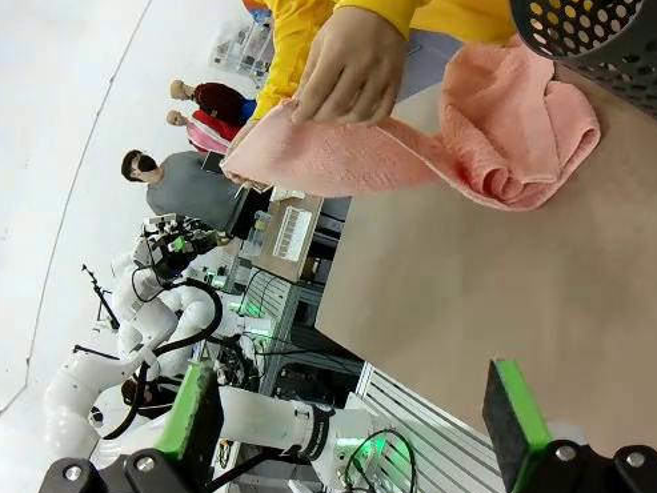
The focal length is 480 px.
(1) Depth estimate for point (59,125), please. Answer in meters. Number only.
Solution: 3.528
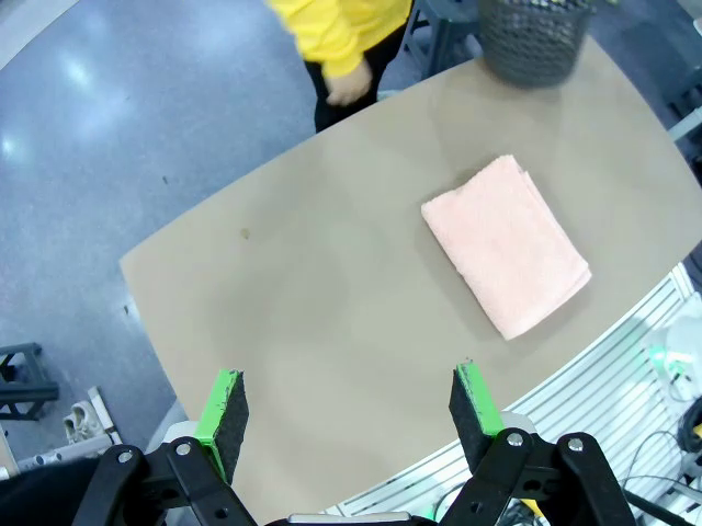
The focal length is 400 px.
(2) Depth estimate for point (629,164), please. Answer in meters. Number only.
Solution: 0.682
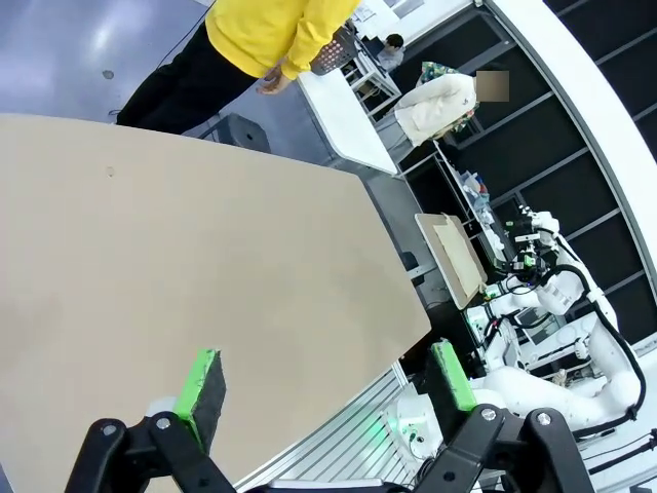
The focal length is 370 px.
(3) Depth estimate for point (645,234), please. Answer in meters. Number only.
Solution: 3.083
